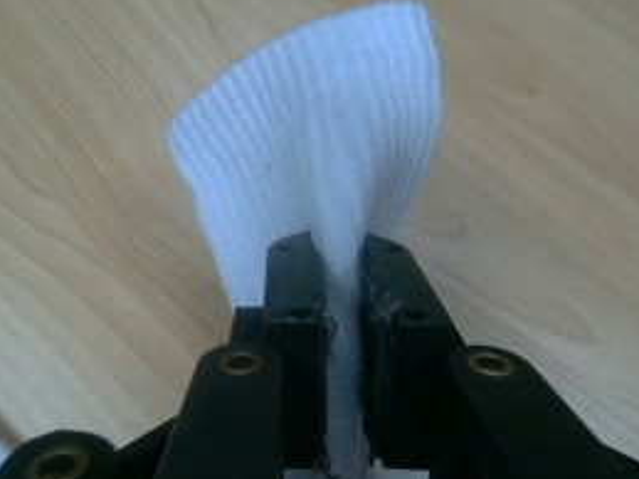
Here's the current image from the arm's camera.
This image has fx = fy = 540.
[request] What is the distance between the camera and the spot at <452, 65>?
[reply] 209 mm
[request] How far into the scene is the spot at <250, 337>, counting from the camera?
[reply] 80 mm
[request] Which is at less depth: the spot at <230, 159> or the spot at <80, 25>?
[reply] the spot at <230, 159>
[request] Checking: how far is the spot at <418, 58> from my camera right now?
[reply] 101 mm
[request] distance camera the spot at <391, 448>
[reply] 78 mm
[request] Depth of the spot at <48, 164> from the viewer?
[reply] 183 mm
